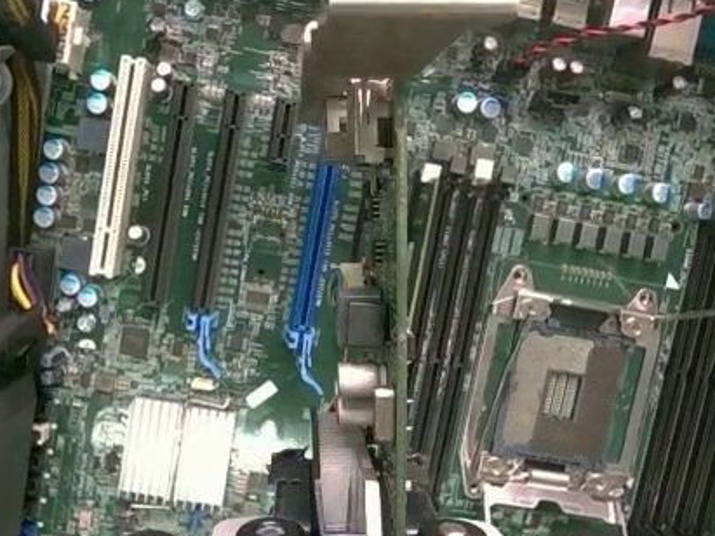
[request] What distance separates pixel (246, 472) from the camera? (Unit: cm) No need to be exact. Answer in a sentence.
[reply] The range from the camera to pixel (246, 472) is 29 centimetres.
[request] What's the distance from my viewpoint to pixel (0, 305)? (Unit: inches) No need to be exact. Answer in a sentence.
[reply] From where the picture was taken, pixel (0, 305) is about 10 inches away.
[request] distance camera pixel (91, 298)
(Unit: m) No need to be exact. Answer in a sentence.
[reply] Relative to the camera, pixel (91, 298) sits at a depth of 0.27 metres.
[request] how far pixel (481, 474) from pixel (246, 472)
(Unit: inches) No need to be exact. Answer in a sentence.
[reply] The estimated distance from pixel (246, 472) to pixel (481, 474) is 4 inches.
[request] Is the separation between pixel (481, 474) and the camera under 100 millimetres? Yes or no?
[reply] no
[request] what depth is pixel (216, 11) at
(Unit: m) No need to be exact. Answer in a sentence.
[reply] Pixel (216, 11) has a depth from the camera of 0.27 metres.
